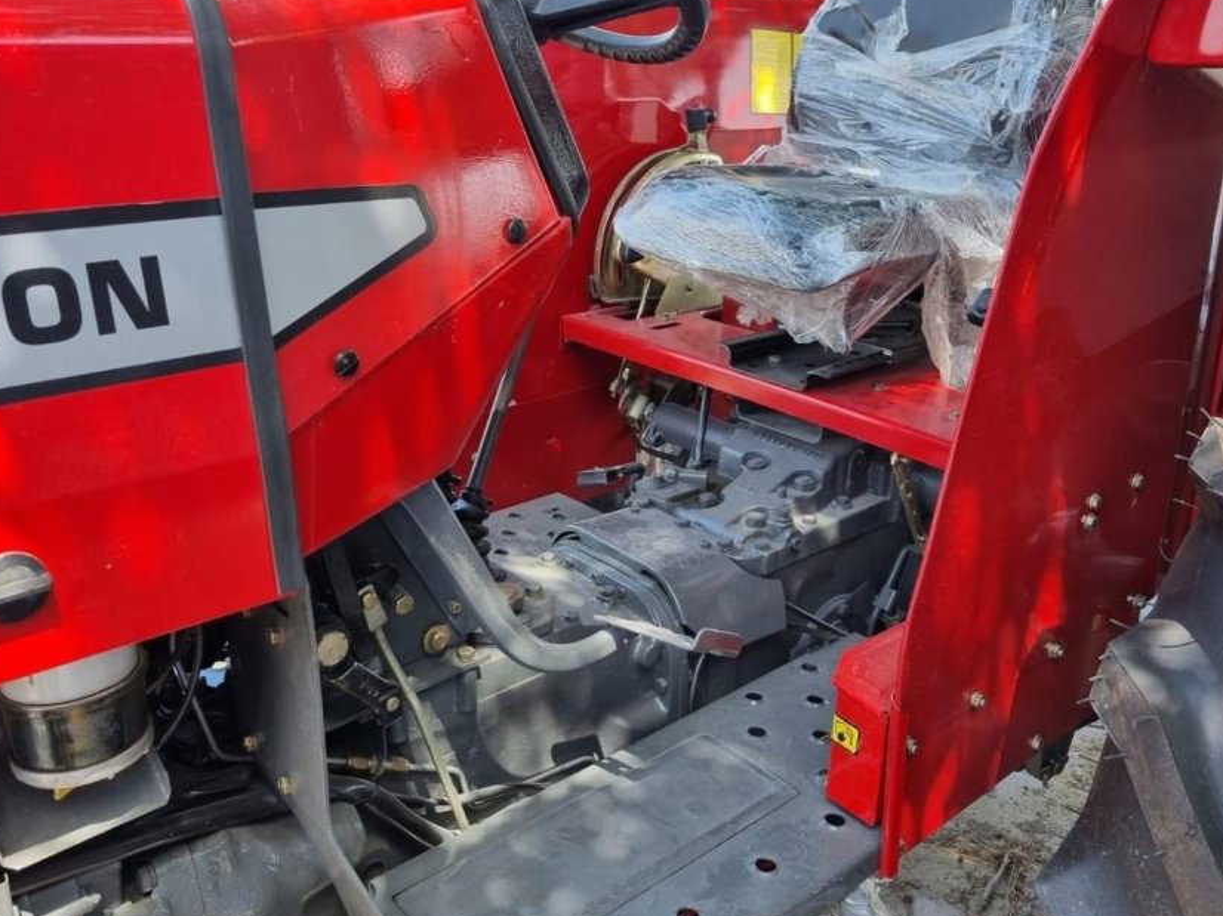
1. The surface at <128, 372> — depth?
Depth: 113.3 centimeters.
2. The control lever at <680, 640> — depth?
Depth: 178.3 centimeters.
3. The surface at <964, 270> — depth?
Depth: 221.0 centimeters.
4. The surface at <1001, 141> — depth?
Depth: 244.4 centimeters.
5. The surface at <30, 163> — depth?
Depth: 108.3 centimeters.
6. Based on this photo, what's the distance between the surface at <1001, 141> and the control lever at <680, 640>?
The distance is about 111.8 centimeters.
